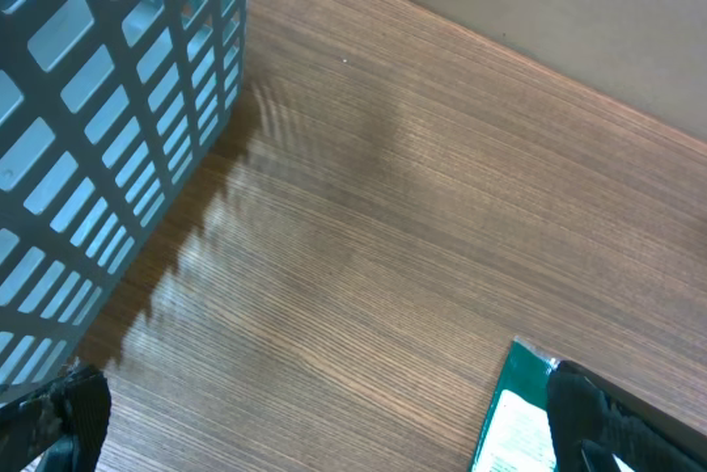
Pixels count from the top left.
the grey basket seen at column 75, row 92 horizontal offset from tool tip:
left by 9.5 cm
Aim at the grey basket seen at column 75, row 92 image vertical direction:
up
